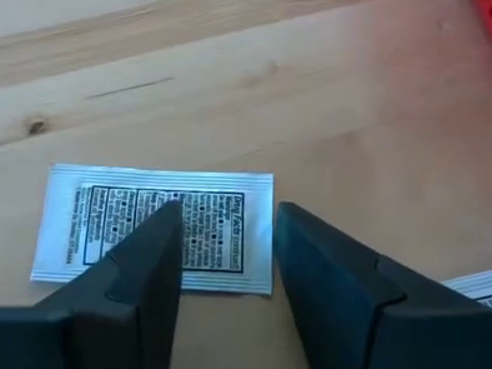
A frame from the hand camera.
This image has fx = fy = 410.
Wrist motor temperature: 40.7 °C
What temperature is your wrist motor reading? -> 40.7 °C
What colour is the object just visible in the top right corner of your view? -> Red
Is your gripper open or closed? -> My gripper is open, with a gap between its fingers.
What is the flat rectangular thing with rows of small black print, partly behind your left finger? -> It is a small sealed packet with a printed facts label.
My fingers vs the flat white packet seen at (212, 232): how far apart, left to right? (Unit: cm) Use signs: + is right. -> -0.6
